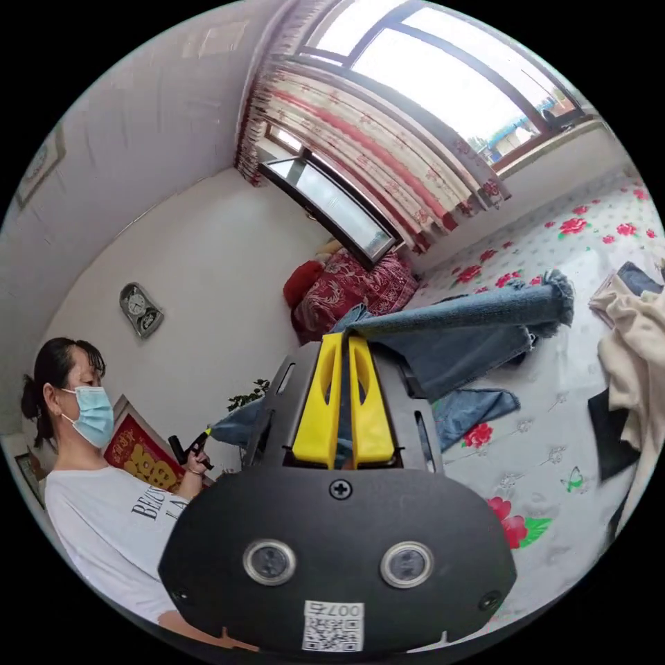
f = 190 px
<question>Camera-to-spot at pixel x=301, y=291 range? (in meters) Roughly is fine.</question>
<answer>1.4m.</answer>
<question>Let me know the depth of the spot at pixel x=194, y=257. (in meters) Roughly is fine.</question>
<answer>1.3m.</answer>
<question>distance between the spot at pixel x=183, y=346 and the spot at pixel x=410, y=271? (in meters) Roughly is fine.</question>
<answer>2.0m.</answer>
<question>What distance is the spot at pixel x=202, y=305 from the camera at? (in meters) Roughly is fine.</question>
<answer>1.4m.</answer>
<question>What's the spatial distance between the spot at pixel x=202, y=305 and the spot at pixel x=194, y=257? (in meters) Roughly is fine.</question>
<answer>0.5m.</answer>
<question>How far is it from the spot at pixel x=301, y=291 over to the spot at pixel x=275, y=299? (in meters) Roughly is fine.</question>
<answer>0.3m.</answer>
<question>As seen in the photo, which lies farther from the camera: the spot at pixel x=410, y=271 or the spot at pixel x=183, y=346?</question>
<answer>The spot at pixel x=410, y=271.</answer>
